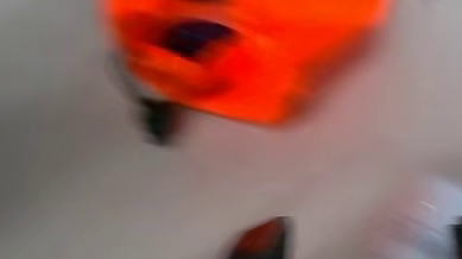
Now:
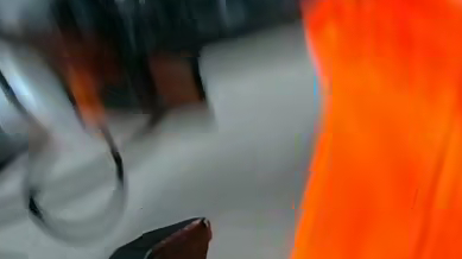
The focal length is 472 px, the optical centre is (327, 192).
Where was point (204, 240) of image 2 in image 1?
on the gripper
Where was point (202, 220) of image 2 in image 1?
on the gripper
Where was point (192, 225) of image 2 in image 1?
on the gripper
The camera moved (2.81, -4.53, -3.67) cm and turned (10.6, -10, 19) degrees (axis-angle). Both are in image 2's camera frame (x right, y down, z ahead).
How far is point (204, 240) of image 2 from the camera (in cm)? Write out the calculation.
Match in image 1: it moves with the camera, so can't triangulate
Depth ≈ 9.9 cm
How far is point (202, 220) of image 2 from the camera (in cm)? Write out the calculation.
Match in image 1: it moves with the camera, so can't triangulate
Depth ≈ 9.9 cm
